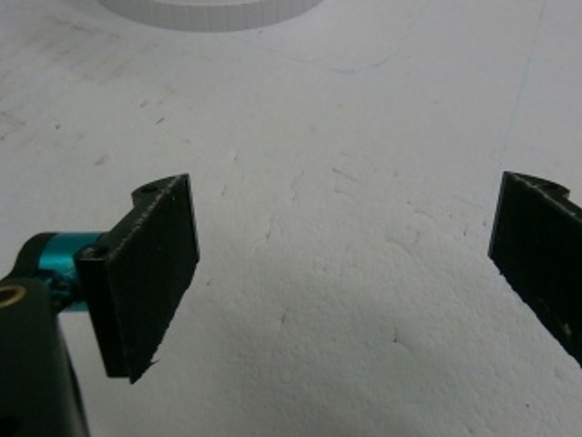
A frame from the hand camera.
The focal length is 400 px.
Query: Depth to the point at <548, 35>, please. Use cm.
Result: 23.7 cm
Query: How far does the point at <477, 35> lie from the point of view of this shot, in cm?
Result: 23.4 cm
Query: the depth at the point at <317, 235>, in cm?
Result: 15.0 cm
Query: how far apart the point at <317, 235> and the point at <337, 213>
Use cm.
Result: 1.3 cm
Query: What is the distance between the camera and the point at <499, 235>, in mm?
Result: 101 mm
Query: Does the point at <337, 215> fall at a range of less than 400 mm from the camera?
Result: yes
